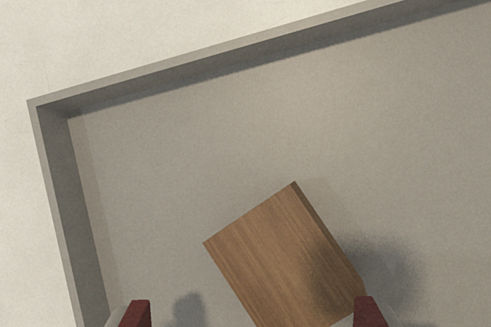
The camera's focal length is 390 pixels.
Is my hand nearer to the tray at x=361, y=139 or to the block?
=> the block
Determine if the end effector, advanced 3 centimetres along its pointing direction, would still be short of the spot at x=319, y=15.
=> yes
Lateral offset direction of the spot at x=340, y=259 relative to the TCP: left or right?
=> right
